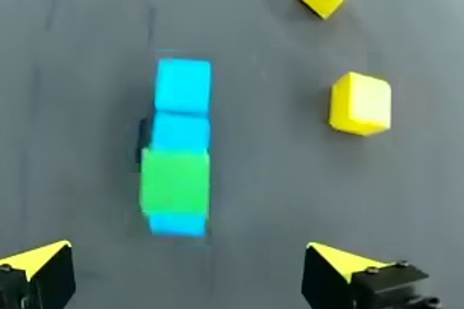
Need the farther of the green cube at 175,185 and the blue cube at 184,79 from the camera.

The blue cube.

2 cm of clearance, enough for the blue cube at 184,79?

No.

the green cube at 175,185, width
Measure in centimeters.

About 3.1 cm.

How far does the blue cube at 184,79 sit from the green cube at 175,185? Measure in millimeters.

About 67 mm.

